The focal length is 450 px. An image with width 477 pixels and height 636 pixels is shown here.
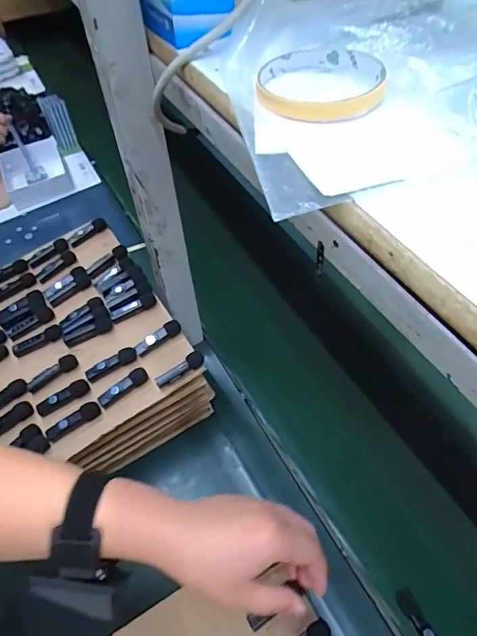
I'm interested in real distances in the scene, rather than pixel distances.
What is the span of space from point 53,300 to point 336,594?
518mm

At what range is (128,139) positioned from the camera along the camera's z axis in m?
0.429

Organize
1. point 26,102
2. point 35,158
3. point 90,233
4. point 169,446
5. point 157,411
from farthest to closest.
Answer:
1. point 26,102
2. point 35,158
3. point 90,233
4. point 169,446
5. point 157,411

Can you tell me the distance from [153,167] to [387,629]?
54.7cm

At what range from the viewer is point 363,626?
48.9 centimetres

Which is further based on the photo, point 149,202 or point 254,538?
point 149,202

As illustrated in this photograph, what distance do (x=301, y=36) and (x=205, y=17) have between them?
83 millimetres

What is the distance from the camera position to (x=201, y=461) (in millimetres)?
616

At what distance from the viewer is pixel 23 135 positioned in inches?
42.80

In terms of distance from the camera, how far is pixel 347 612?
49.8 cm

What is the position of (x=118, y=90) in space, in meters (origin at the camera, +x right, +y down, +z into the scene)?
(-0.104, -0.199, 0.391)

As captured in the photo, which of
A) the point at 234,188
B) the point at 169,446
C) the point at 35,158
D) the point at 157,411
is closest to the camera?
the point at 157,411

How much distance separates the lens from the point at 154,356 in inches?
22.55

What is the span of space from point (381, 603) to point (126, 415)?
363 mm

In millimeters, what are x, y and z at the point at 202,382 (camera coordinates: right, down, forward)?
(-46, 82, 569)

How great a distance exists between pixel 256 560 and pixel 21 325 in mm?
461

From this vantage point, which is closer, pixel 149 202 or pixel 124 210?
pixel 149 202

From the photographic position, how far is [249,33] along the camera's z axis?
1.067 ft

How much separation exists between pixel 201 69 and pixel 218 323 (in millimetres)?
657

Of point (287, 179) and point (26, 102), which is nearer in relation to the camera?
point (287, 179)

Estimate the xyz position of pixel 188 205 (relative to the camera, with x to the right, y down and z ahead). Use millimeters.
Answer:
(-100, -227, 907)

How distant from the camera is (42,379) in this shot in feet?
1.850

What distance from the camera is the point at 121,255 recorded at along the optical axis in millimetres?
661
